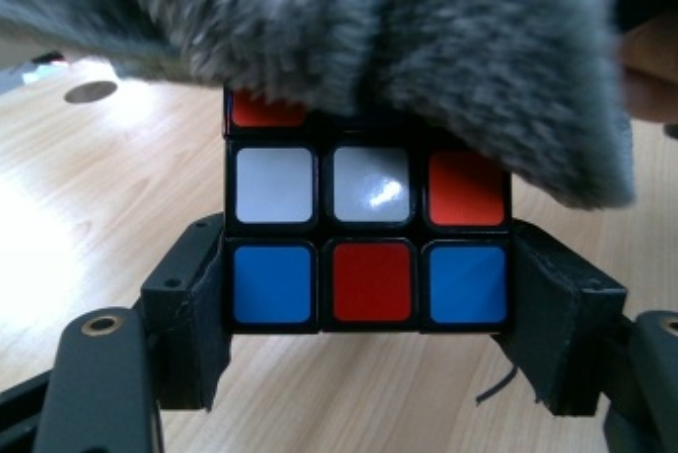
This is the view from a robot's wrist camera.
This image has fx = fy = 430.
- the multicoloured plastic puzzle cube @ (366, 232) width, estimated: 5.9 cm
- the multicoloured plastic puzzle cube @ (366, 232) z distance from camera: 8.9 cm
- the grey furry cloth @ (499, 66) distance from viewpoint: 7.9 cm
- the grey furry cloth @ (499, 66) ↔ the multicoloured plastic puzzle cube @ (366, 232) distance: 4.0 cm
